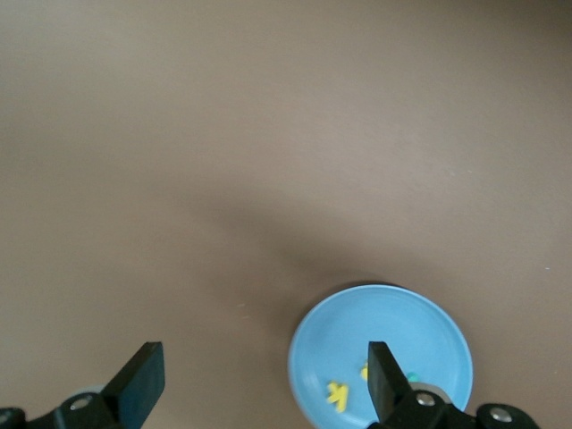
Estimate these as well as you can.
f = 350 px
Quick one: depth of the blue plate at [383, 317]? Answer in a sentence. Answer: The estimated depth of the blue plate at [383, 317] from the camera is 391 millimetres.
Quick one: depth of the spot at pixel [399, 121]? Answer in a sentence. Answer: The estimated depth of the spot at pixel [399, 121] from the camera is 375 millimetres.
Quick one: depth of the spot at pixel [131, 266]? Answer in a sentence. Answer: The estimated depth of the spot at pixel [131, 266] from the camera is 441 millimetres.
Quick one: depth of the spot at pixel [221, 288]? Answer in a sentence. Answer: The estimated depth of the spot at pixel [221, 288] from the camera is 425 millimetres.
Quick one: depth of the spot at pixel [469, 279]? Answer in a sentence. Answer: The estimated depth of the spot at pixel [469, 279] from the camera is 379 millimetres.
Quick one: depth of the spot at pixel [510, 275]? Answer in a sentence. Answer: The estimated depth of the spot at pixel [510, 275] from the camera is 372 millimetres.
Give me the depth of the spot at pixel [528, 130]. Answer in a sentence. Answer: In this image, the depth of the spot at pixel [528, 130] is roughly 356 millimetres.
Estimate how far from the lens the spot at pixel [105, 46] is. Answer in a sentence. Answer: Looking through the camera, the spot at pixel [105, 46] is about 420 millimetres away.
